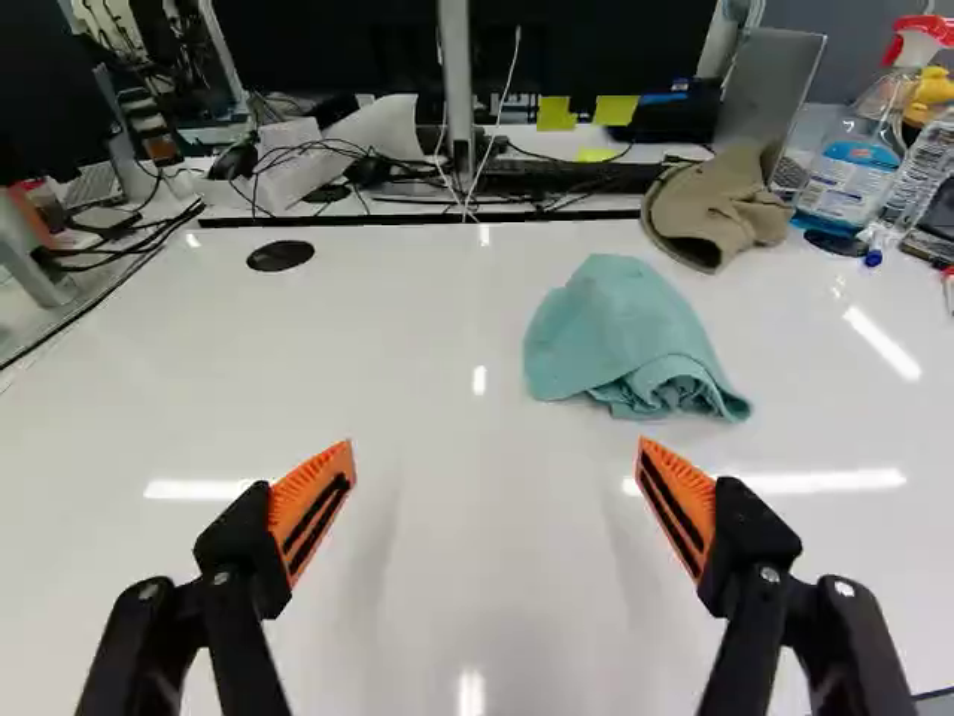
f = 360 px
Prompt: Tell me if the green cloth towel seen at (614,334) would slide into a 0.07 meters opening without touching the sides.
Response: No.

Prompt: Compare the keyboard seen at (504,175) with the green cloth towel seen at (614,334): which one is closer to the camera?
Response: Of the two, the keyboard seen at (504,175) and the green cloth towel seen at (614,334), the one nearest the camera is the green cloth towel.

